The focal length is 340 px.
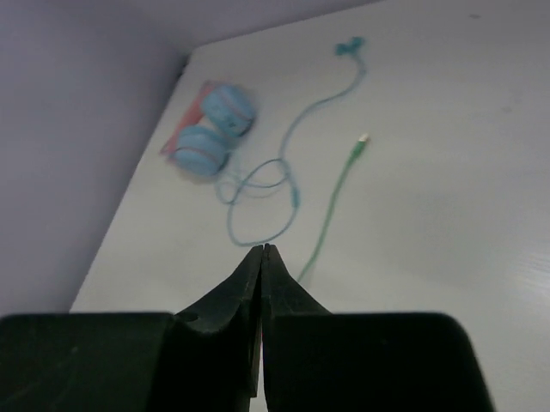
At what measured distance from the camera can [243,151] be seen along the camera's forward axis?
537mm

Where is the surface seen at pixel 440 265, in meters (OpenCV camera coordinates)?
(0.151, 0.053, 0.310)

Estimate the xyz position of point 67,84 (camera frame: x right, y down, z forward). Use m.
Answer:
(-0.413, -0.245, 0.662)

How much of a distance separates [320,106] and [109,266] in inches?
19.19

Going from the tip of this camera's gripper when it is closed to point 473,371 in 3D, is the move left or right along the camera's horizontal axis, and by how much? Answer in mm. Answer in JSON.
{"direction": "right", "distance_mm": 23}

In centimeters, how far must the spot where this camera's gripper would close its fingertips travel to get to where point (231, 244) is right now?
33.4

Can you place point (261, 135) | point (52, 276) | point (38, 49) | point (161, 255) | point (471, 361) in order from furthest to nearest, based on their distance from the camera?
1. point (52, 276)
2. point (38, 49)
3. point (161, 255)
4. point (261, 135)
5. point (471, 361)

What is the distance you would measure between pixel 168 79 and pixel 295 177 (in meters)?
0.536

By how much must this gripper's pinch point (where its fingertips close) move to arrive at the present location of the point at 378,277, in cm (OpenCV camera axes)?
(10.7, 5.0, 19.0)

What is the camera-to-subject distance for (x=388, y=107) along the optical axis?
40.9 cm

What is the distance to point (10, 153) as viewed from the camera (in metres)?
0.611

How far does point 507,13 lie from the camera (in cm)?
36.4

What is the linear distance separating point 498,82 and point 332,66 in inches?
8.80

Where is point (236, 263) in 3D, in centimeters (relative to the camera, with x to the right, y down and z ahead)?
(-5.4, 7.5, 45.7)

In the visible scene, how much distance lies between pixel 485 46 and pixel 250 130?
32.9 centimetres

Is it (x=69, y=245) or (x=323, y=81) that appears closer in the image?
(x=323, y=81)

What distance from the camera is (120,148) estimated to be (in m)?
0.755

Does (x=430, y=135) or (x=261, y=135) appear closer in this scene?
(x=430, y=135)

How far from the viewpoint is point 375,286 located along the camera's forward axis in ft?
1.109

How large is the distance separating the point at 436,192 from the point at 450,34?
0.203 metres

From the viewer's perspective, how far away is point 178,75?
835mm

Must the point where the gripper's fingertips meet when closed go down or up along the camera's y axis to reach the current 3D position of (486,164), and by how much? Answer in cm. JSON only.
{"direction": "up", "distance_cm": 6.1}

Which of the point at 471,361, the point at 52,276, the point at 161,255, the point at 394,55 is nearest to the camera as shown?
the point at 471,361

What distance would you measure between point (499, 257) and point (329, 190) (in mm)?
191

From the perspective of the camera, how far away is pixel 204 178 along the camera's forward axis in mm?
570

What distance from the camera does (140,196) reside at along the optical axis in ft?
2.204

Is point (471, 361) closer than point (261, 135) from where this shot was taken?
Yes
